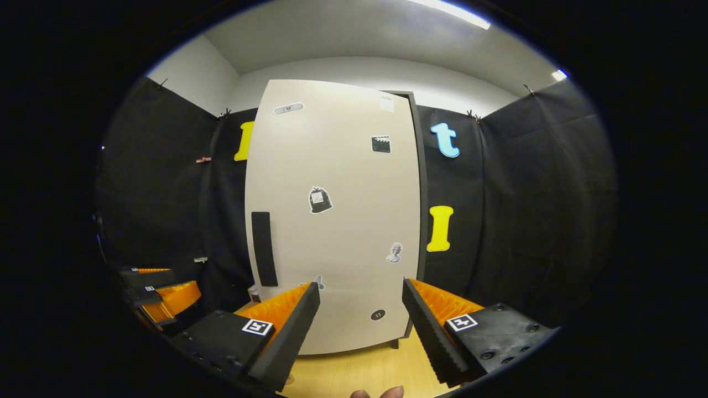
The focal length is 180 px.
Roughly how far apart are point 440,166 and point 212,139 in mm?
1389

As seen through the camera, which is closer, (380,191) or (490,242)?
(380,191)

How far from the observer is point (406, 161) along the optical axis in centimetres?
33.5

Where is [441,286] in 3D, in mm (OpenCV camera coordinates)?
(519, 568, 870)

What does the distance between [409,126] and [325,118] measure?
0.181 metres

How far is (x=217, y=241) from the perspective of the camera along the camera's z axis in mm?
765

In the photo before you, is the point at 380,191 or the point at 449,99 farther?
the point at 449,99

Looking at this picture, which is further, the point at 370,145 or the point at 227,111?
the point at 227,111

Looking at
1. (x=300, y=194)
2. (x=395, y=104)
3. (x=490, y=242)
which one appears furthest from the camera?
(x=490, y=242)

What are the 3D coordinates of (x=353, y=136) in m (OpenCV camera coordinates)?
(-0.002, -0.137, 0.302)

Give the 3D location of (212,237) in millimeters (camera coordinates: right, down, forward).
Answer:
(-799, 222, 750)

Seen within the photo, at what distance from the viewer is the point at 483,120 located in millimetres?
799

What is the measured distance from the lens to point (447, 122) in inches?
34.36

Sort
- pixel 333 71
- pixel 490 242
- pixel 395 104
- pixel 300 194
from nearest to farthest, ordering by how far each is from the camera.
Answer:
1. pixel 300 194
2. pixel 395 104
3. pixel 490 242
4. pixel 333 71

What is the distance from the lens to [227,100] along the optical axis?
847mm

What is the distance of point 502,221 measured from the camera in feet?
2.298

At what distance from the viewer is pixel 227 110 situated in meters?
0.845

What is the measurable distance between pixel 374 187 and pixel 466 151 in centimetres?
88.1

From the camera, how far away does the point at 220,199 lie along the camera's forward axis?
2.631 ft

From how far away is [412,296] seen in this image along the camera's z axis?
0.109 m

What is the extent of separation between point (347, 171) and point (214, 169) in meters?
0.969

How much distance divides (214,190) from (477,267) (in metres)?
1.628

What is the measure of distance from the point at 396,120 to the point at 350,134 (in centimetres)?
11.7
